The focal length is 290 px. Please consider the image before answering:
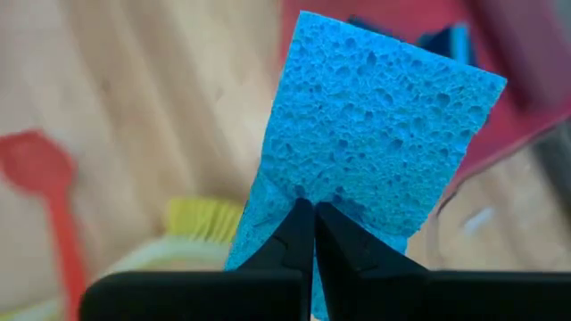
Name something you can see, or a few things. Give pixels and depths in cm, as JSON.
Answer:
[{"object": "blue sponge", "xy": [375, 142], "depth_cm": 10.4}]

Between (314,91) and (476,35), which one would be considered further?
(476,35)

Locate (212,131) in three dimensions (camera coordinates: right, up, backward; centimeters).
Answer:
(-6.7, 2.7, -26.0)

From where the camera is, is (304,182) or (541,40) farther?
(541,40)

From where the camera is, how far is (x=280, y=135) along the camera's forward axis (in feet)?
0.353

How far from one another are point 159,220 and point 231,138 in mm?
93

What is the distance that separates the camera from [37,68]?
238mm

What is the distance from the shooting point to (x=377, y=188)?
10.8 centimetres

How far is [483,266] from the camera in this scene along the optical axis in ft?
0.972

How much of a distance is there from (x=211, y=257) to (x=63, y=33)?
0.230 m

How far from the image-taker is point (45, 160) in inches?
8.99

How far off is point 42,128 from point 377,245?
0.914 feet

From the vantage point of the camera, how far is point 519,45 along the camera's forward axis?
0.309m

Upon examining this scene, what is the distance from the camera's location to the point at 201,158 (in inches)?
10.03

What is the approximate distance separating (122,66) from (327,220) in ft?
0.820

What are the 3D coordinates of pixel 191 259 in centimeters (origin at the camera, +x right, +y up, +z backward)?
(-8.0, -8.2, -24.1)

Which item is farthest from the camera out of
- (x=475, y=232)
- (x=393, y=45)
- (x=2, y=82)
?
(x=475, y=232)

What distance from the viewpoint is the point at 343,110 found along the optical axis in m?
0.103
